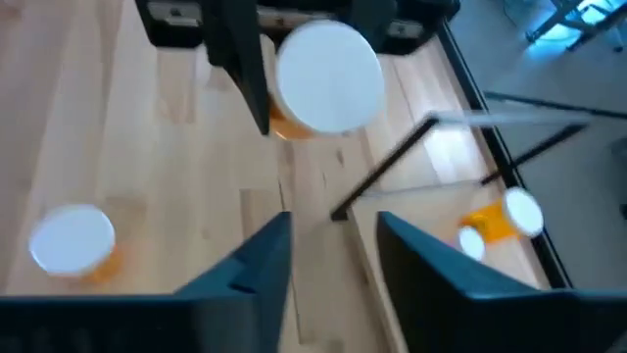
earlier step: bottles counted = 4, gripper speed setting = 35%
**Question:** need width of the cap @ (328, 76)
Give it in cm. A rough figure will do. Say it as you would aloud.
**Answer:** Four centimetres.

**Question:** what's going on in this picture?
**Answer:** a wooden table with several orange bottles with white lids, one of them up by a black robot gripper, and a dark metal frame on the right.

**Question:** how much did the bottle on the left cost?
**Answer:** can't tell from the photo

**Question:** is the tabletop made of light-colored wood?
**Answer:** yes, it looks like it

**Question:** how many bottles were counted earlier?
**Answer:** 4 bottles were counted earlier.

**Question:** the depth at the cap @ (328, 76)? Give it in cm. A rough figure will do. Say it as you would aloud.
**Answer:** Thirteen centimetres.

